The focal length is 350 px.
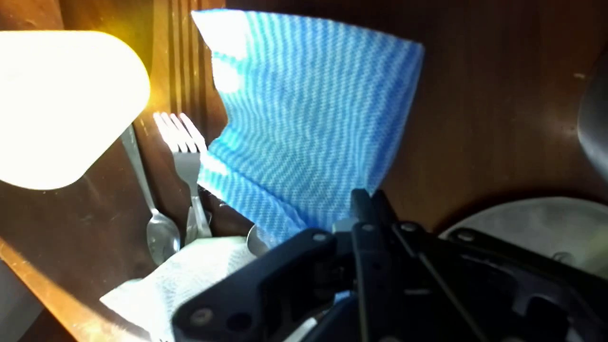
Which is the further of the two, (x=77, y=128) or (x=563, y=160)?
(x=563, y=160)

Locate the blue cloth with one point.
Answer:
(313, 109)

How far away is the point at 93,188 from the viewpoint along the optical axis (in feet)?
0.942

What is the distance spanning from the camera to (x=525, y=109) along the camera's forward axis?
0.227 metres

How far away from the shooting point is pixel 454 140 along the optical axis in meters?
0.241

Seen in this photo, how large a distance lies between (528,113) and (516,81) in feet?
0.081

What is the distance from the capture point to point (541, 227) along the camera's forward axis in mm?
265

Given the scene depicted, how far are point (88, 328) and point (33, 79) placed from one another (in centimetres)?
33.3

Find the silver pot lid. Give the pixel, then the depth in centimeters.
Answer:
[531,228], 26.6 centimeters

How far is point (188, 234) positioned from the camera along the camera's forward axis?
0.979 feet

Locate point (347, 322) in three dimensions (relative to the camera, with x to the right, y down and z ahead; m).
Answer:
(0.010, 0.036, 0.085)

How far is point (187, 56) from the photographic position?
0.228m

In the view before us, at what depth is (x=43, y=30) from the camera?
0.225m

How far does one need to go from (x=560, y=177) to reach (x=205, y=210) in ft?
0.883

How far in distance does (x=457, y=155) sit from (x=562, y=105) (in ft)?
0.228

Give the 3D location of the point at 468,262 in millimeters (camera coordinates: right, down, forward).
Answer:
(50, 28, 107)

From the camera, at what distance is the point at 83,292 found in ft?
1.151

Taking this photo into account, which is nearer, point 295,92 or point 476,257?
point 476,257

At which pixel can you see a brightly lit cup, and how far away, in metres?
[66,105], 0.164 metres

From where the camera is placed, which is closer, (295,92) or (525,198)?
(295,92)
